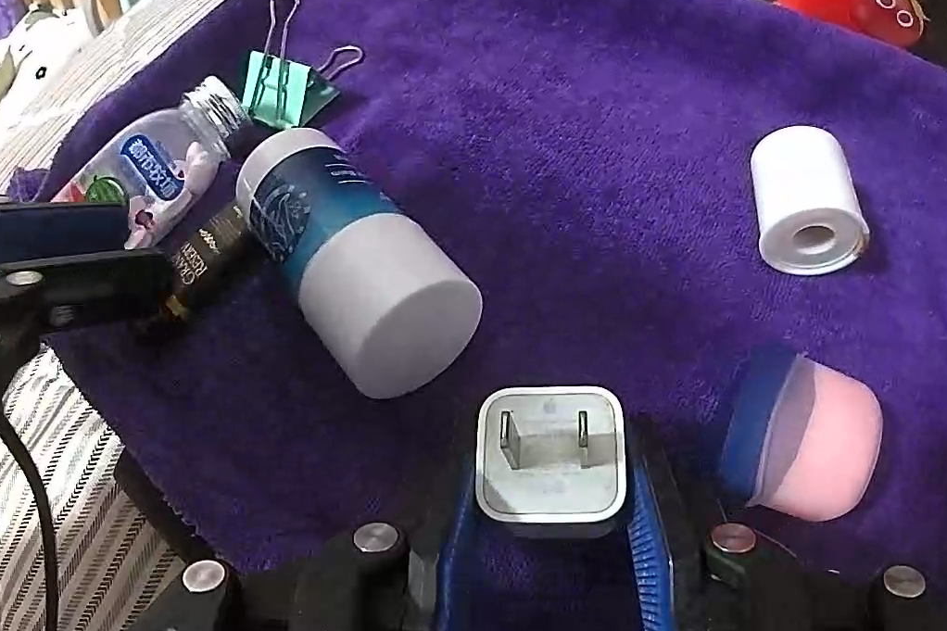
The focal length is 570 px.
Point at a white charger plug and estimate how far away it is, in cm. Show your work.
Position in the image: (550, 446)
Edge pixels: (475, 460), (625, 460)
Apparent span = 625 - 475 = 150 px
Actual span ≈ 2.7 cm
Distance from the camera = focal length · actual span / apparent span = 570 · 2.7 / 150 = 10.3 cm
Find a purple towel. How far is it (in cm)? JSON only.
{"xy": [566, 119], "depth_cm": 18.2}
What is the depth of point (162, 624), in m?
0.051
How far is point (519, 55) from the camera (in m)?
0.200
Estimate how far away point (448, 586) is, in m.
0.069
